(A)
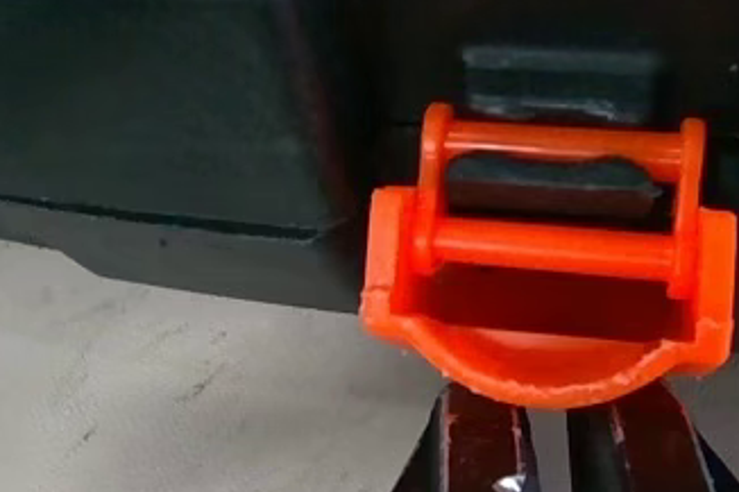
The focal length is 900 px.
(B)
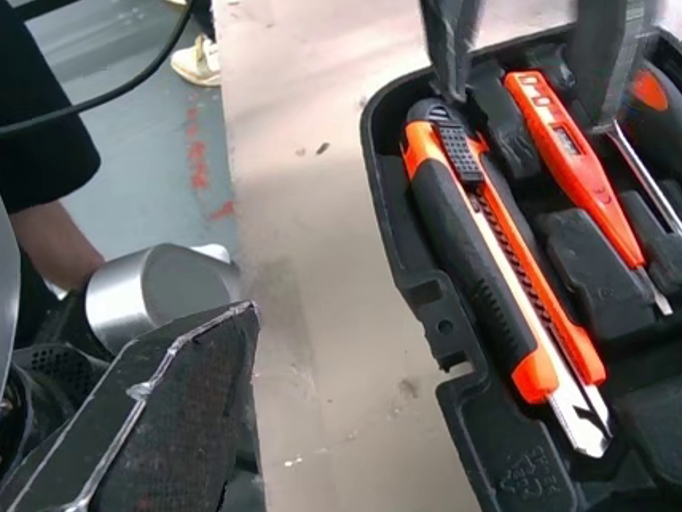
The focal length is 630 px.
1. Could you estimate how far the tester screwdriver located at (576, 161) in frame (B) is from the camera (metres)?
The tester screwdriver located at (576, 161) in frame (B) sits about 0.234 m away.
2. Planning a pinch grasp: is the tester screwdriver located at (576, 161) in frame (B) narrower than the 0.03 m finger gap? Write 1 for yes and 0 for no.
1
